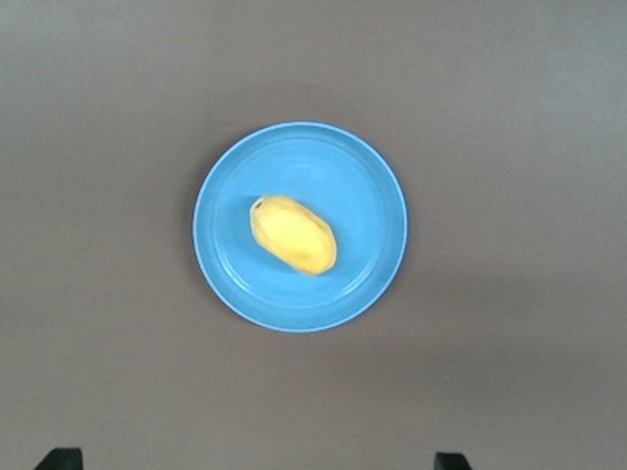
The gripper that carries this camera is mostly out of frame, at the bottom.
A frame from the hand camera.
Left/right offset of the plate at pixel 310,162 with respect to the end effector? -> 0.9 inches right
Do the fingers need to come up or go down in the wrist cam's view to aim at the plate at pixel 310,162? -> Up
Measure how far the yellow potato at pixel 287,227 is from the gripper's fingertips. -> 14.2 inches
How much does the wrist need to advance for the fingertips to be even with the plate at pixel 310,162? -> 16.0 inches
